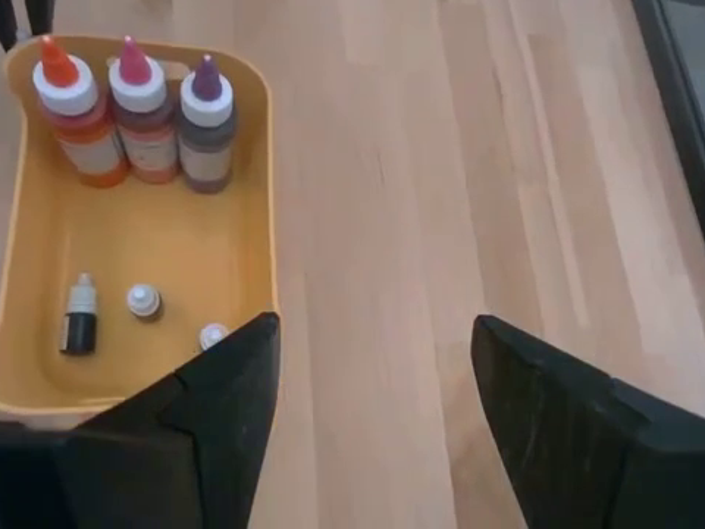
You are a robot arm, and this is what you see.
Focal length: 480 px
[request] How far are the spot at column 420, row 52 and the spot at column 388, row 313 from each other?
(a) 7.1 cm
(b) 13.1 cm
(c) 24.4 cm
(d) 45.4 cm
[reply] c
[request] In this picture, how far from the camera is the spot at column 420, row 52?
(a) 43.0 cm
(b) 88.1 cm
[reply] a
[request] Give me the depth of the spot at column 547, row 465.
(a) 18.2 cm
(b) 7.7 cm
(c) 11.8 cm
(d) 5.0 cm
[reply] b
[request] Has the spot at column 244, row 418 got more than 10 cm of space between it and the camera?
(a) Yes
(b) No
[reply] b
